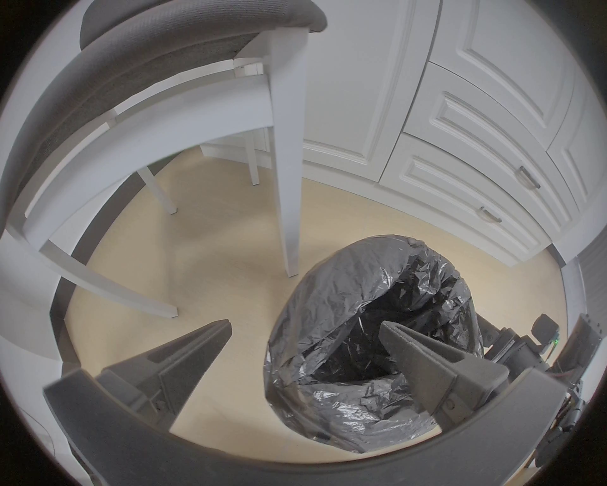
Looking at this photo, is the spot at (422, 113) or the spot at (405, 225) farther from where the picture was taken? Return JSON.
Answer:
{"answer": "spot at (405, 225)"}
What is the depth value of the spot at (357, 182) in centimetres? Return JSON.
Answer:
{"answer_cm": 51.7}
I need to know which of the spot at (286, 170) and the spot at (353, 202) is farther from the camera. Return JSON.
Answer:
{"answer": "spot at (353, 202)"}
I want to know how far the spot at (353, 202) is from the spot at (286, 170). Measure in centimetres. Return JSON.
Answer:
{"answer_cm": 44.9}
What's the spatial distance between the spot at (231, 155) and the spot at (251, 258) in centimetres? Return JSON.
Answer:
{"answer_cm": 50.1}
What's the depth of the spot at (251, 258) in this frame in centimetres? Return JSON.
Answer:
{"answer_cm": 43.2}
